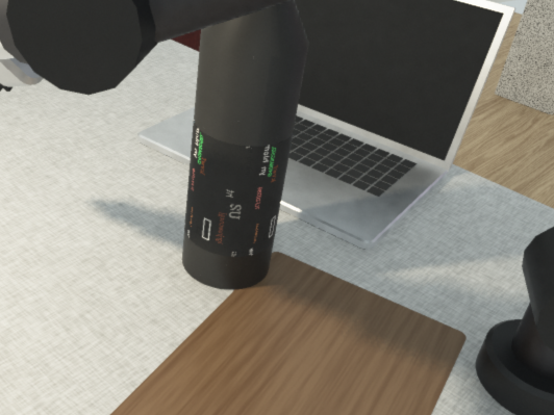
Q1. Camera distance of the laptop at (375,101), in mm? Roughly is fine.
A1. 919 millimeters.

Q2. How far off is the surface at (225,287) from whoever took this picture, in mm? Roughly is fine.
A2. 640 millimeters.

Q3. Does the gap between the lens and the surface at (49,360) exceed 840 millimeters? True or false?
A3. False.

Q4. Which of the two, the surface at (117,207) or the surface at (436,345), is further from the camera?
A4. The surface at (117,207).

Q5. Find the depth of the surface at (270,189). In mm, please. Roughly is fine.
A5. 595 millimeters.

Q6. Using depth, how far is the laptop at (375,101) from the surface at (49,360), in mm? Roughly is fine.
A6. 563 millimeters.

